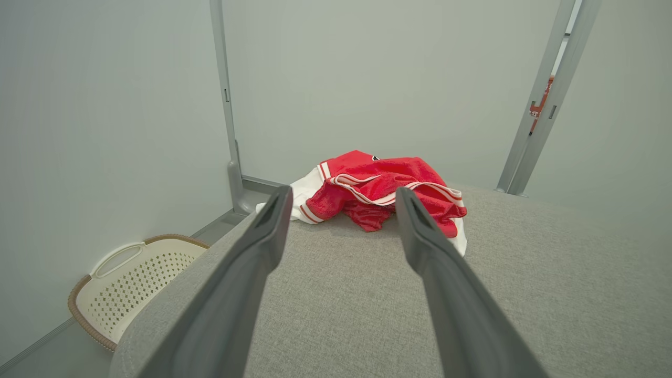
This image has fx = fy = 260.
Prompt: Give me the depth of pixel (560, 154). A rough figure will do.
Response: About 27 inches from the camera.

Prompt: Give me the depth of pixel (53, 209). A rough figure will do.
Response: About 17 inches from the camera.

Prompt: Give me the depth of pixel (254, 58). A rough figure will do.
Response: About 34 inches from the camera.

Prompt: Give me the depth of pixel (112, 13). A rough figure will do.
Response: About 17 inches from the camera.

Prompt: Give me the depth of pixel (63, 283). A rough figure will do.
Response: About 18 inches from the camera.

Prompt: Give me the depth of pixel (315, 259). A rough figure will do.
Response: About 12 inches from the camera.

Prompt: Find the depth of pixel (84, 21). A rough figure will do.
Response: Somewhere near 16 inches.

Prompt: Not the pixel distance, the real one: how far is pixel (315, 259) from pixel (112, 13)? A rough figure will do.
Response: approx 22 inches

